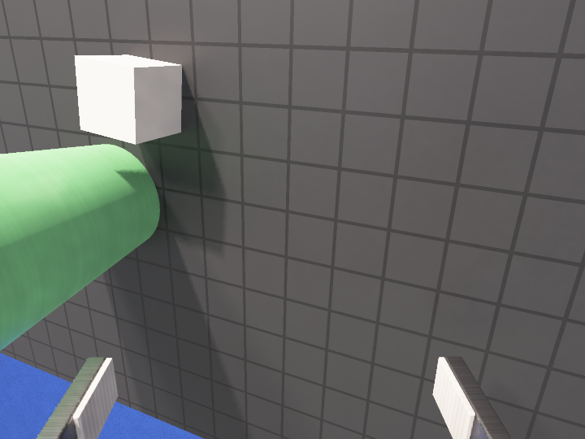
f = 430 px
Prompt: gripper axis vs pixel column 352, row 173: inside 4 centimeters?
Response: No.

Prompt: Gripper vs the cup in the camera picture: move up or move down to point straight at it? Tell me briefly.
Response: Up.

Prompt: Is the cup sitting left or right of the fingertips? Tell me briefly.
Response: Left, judging by the image.

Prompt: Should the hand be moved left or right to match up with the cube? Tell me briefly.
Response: Left, no doubt.

